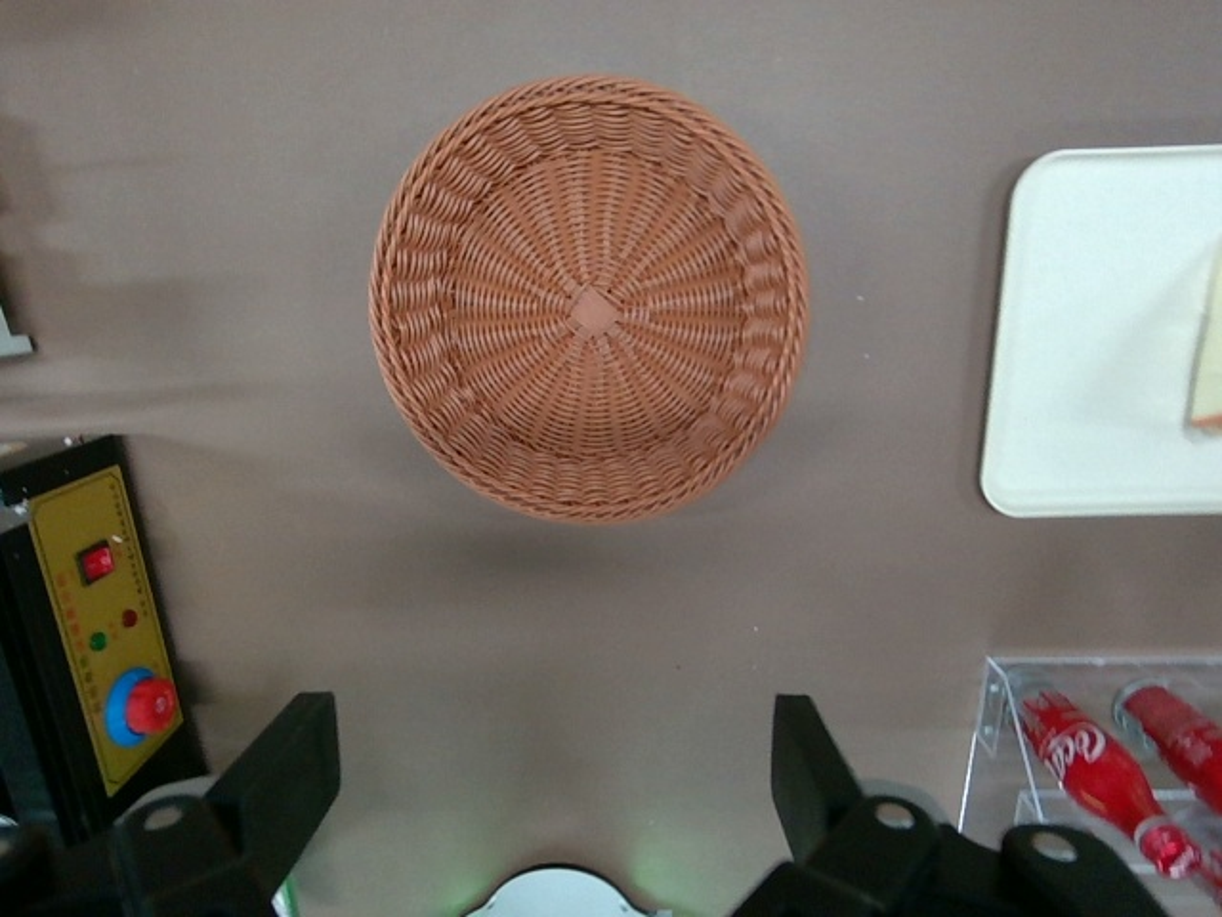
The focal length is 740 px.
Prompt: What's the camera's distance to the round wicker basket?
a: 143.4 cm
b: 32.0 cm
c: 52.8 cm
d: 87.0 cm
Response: c

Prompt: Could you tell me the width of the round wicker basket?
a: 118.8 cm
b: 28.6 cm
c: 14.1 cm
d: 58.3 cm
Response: b

